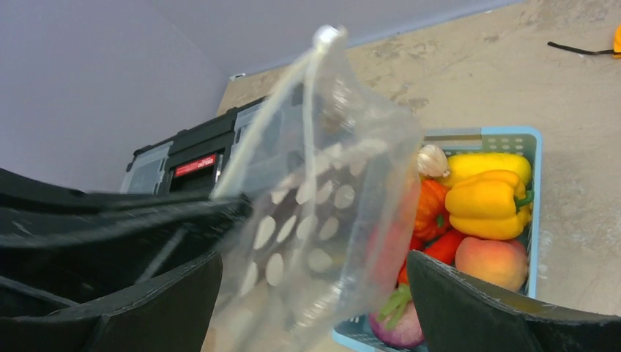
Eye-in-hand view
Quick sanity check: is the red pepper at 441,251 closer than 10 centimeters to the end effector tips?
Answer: no
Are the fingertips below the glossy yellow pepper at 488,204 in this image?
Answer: yes
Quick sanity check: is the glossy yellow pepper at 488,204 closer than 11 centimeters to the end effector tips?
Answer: no
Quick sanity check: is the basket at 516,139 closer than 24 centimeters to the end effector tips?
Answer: no
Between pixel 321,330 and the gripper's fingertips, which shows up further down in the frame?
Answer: pixel 321,330
